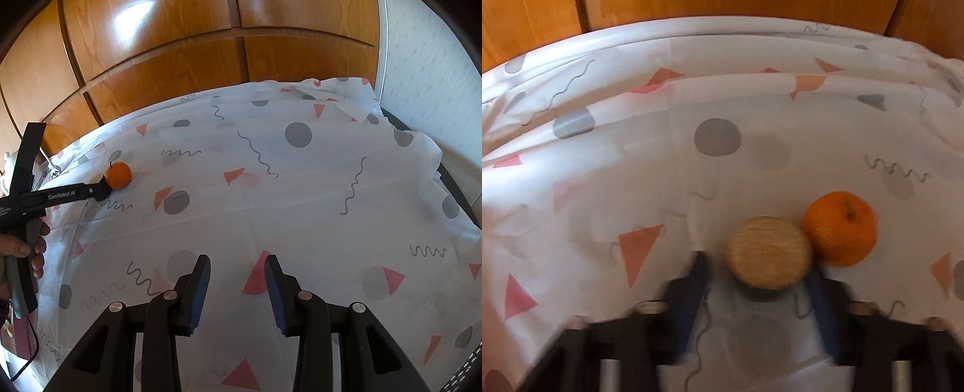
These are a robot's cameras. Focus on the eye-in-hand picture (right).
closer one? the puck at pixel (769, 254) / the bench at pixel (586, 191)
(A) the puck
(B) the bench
A
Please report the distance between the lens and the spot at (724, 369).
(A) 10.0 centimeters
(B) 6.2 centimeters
A
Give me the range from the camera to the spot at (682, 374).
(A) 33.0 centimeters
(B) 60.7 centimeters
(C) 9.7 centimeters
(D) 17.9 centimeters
C
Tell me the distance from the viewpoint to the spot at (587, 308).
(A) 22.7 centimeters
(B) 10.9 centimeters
B
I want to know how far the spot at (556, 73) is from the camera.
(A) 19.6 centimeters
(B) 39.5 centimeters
A
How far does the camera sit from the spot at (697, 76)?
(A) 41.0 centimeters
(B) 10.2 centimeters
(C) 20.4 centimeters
C
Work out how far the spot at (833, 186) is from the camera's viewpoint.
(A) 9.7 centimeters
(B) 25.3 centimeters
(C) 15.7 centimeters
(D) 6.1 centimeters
C
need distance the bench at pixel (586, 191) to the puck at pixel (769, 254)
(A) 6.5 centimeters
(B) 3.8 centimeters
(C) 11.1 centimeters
C
